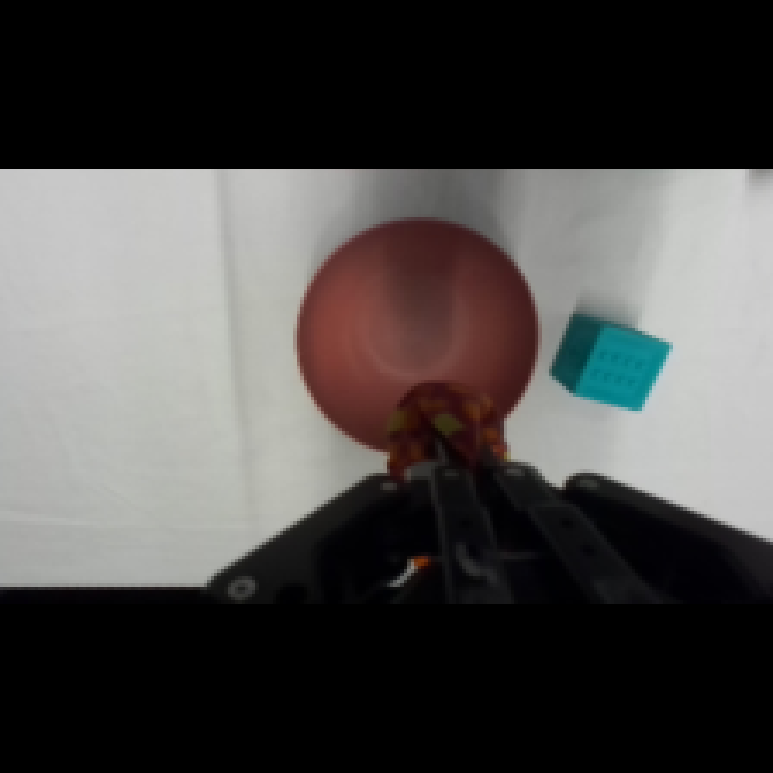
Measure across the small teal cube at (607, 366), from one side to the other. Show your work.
True size ≈ 5.5 cm
Edges: (597, 399), (621, 327)
Size in the image = √((621 - 597)² + (399 - 327)²) = 76 px
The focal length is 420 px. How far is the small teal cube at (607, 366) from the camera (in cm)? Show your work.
Depth = focal length × true size / size in the image = 420 × 5.5 / 76 = 30.4 cm
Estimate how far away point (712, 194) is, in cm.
31.5
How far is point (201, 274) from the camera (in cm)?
34.7
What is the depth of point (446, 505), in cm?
9.6
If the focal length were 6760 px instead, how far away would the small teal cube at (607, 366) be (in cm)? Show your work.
Depth = focal length × true size / size in the image = 6760 × 5.5 / 76 = 489.2 cm
